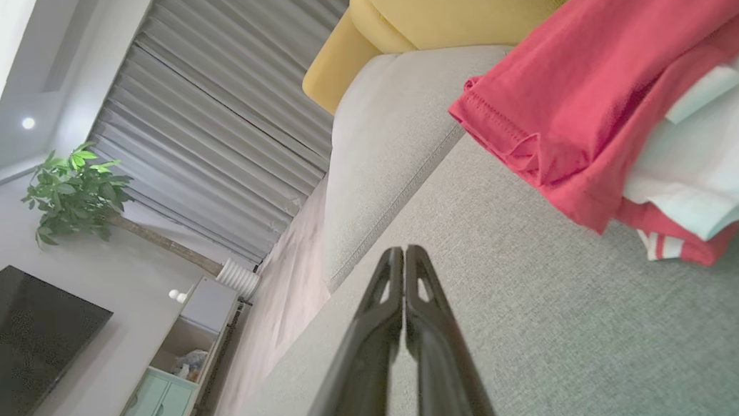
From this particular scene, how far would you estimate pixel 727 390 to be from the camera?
0.10 meters

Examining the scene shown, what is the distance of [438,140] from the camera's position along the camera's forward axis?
562 mm

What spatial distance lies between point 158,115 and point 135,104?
21.0 centimetres

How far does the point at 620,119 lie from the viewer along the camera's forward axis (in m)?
0.14

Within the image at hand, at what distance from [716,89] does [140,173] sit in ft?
14.03

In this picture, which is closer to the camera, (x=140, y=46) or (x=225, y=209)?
(x=140, y=46)

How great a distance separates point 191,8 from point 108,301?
246.9 centimetres

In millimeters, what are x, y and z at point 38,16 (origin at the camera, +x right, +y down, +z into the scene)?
(-2264, -1310, 2568)

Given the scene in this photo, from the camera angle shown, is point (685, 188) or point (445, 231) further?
point (445, 231)

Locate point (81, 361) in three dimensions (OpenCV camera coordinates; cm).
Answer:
(-177.8, 94.8, 222.3)

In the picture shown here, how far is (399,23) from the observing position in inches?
52.03

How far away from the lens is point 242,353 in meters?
2.42

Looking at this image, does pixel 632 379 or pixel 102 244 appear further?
pixel 102 244

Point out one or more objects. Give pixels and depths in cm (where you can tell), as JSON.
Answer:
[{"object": "plant", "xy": [74, 190], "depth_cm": 286.3}, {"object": "dark screen", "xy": [7, 345]}, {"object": "garment", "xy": [614, 101], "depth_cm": 13.5}]

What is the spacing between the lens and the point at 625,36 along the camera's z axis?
156 millimetres

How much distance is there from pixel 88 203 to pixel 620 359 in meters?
3.67

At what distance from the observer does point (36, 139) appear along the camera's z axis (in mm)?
3275

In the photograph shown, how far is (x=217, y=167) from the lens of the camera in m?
3.71
